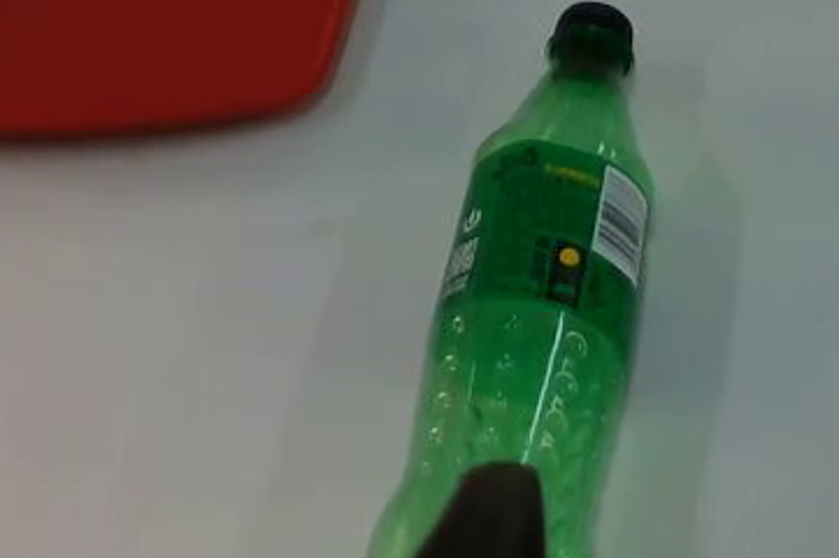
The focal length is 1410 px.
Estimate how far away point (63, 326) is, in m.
0.48
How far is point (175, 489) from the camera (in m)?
0.44
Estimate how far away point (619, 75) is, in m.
0.51
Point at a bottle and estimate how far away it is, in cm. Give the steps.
Position in the image: (533, 317)
Endpoints: (436, 325), (631, 353)
Span in pixels = √((631 - 436)² + (353 - 325)²) = 197 px
True span ≈ 5.9 cm
Depth = focal length × true span / span in pixels = 1410 × 5.9 / 197 = 42.2 cm
